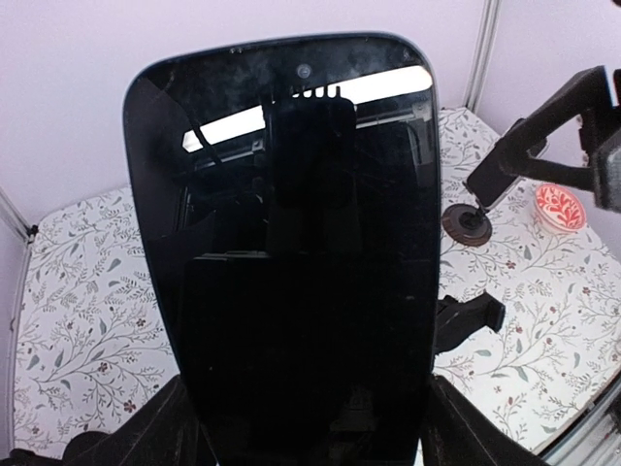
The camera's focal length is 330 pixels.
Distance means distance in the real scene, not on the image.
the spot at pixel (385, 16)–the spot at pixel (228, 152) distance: 26.6 inches
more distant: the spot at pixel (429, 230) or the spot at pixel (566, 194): the spot at pixel (566, 194)
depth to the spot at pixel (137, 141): 2.6 inches
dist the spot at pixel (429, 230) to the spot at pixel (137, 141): 2.7 inches
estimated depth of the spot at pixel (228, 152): 2.6 inches
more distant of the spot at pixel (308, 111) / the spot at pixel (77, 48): the spot at pixel (77, 48)
